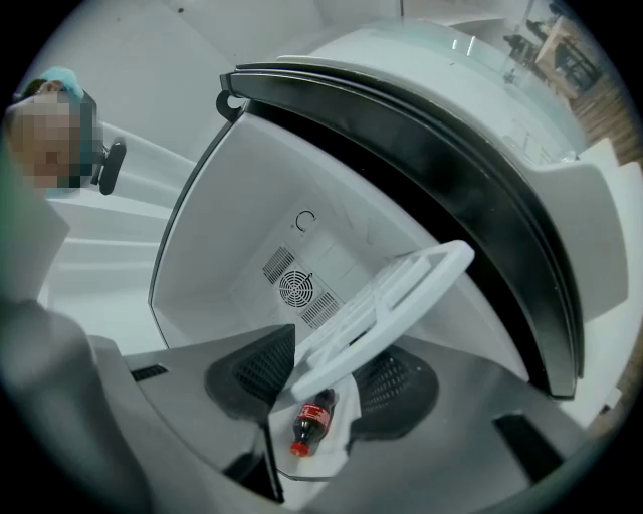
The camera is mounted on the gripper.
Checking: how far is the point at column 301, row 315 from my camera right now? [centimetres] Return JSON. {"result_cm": 31.5}
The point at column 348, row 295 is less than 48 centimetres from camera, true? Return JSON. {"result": true}
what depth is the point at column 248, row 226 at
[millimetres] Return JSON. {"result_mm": 268}
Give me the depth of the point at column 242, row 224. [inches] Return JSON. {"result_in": 9.9}
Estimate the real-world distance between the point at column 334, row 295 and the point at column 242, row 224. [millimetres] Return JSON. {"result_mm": 222}
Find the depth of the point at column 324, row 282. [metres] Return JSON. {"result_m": 0.302}
